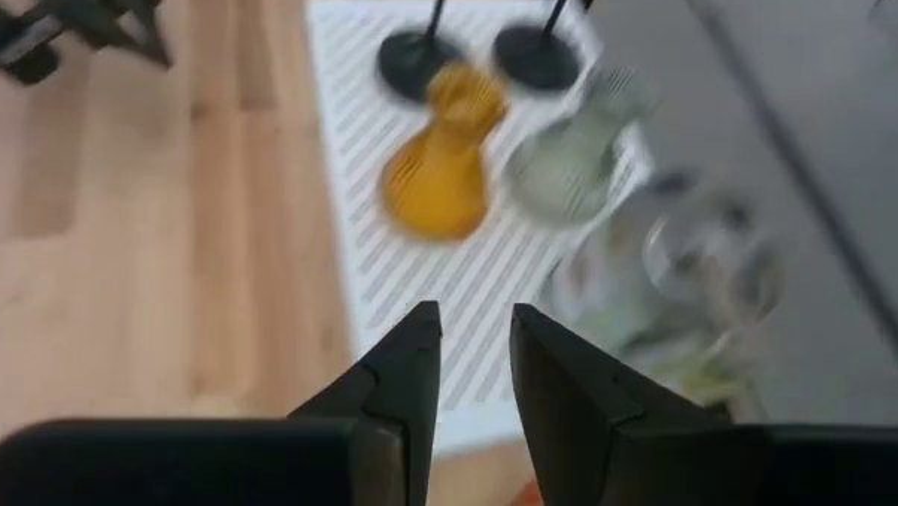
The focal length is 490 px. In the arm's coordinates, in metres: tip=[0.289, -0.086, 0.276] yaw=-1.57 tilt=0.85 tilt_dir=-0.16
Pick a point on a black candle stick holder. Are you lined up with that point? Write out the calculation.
Black candle stick holder: pixel (415, 55)
Spot straight below the gripper: (375, 442)
Gap right in the image ≈ 0.001 m
Gap up in the image ≈ 0.235 m
Image right, in the arm's axes = (cos(yaw), sin(yaw)) = (cos(-1.57), sin(-1.57)) = (0.001, -1.000)
Image up, in the arm's axes = (-sin(yaw), cos(yaw)) = (1.000, 0.001)
Move = gap right · image right + gap up · image up = 0.001 · (0.001, -1.000) + 0.235 · (1.000, 0.001) = (0.235, -0.001) m
Goal = tip + move = (0.289, -0.086) + (0.235, -0.001) = (0.524, -0.087) m
Distance to move = √(0.235² + (-0.001)²) = 0.235 m
Lined up (within 0.02 m)? 0.235 ≥ 0.02, so no
